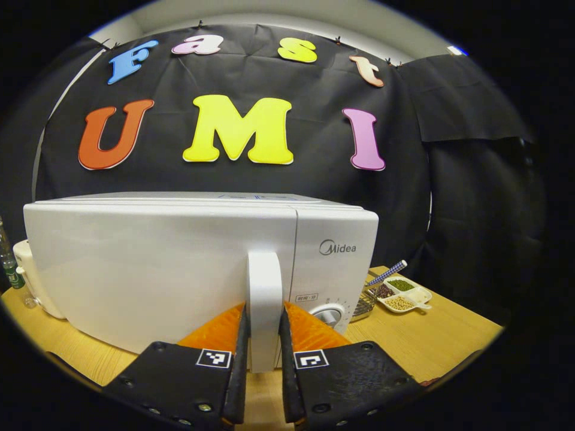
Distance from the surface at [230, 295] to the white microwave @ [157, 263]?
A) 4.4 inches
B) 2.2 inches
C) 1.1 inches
B

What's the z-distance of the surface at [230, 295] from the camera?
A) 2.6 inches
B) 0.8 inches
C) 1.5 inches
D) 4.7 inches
D

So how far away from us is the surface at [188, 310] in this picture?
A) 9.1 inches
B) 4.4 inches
B

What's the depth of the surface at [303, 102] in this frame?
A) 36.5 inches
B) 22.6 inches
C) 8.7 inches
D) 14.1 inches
B

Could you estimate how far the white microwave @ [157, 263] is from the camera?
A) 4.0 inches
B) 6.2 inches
A

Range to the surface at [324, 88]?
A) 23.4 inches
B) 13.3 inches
A

